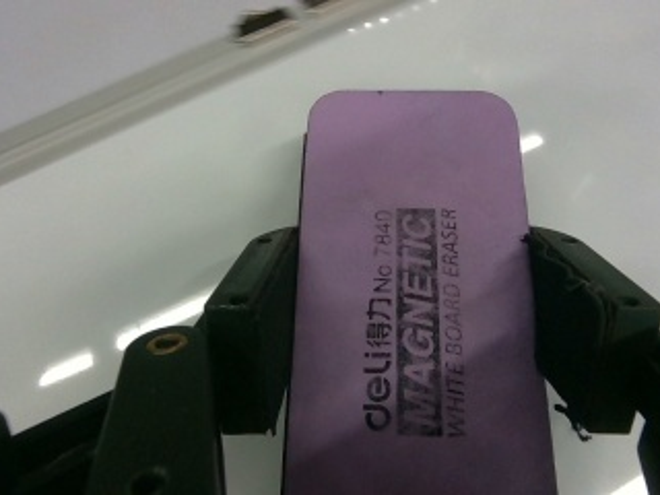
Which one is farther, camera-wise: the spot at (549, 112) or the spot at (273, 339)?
The spot at (549, 112).

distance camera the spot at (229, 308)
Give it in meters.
0.07 meters.

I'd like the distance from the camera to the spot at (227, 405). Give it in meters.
0.07 meters.

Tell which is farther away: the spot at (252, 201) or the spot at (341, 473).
The spot at (252, 201).

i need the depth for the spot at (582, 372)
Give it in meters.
0.07 meters.

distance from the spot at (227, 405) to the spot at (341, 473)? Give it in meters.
0.02 meters.

